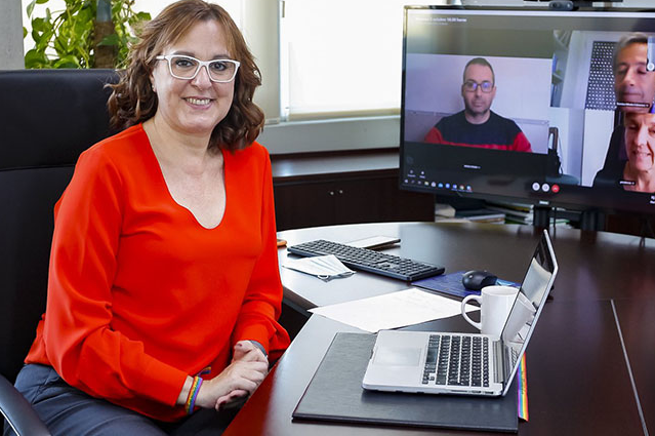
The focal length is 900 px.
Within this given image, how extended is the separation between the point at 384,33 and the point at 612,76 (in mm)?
1833

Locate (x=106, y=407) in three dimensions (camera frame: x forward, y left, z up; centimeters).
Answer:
(165, 41, -35)

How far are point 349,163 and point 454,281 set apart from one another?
5.68 feet

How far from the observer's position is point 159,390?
165 cm

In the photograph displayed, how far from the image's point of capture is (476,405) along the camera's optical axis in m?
1.37

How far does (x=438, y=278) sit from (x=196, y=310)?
620 mm

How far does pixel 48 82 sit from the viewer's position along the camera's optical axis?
181 cm

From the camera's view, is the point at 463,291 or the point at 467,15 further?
the point at 467,15

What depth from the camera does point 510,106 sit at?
254 centimetres

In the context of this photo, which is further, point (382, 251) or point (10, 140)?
point (382, 251)

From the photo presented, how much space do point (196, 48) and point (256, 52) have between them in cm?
203

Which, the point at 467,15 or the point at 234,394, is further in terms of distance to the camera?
the point at 467,15

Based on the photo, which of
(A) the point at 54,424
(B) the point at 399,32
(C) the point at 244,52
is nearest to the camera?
(A) the point at 54,424

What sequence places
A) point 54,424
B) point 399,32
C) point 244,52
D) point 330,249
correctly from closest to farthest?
1. point 54,424
2. point 244,52
3. point 330,249
4. point 399,32

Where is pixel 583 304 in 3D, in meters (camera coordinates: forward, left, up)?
(1.92, -0.55, -0.18)

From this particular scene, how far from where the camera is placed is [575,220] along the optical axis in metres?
3.10

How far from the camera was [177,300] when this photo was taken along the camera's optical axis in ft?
5.78

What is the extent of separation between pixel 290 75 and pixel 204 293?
2.28 m

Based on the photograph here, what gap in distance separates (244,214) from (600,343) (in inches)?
30.0

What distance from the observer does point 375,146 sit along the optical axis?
418cm

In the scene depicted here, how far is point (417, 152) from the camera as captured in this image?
269cm

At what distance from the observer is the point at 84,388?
168 cm

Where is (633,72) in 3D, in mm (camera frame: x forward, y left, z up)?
(2371, -814, 387)
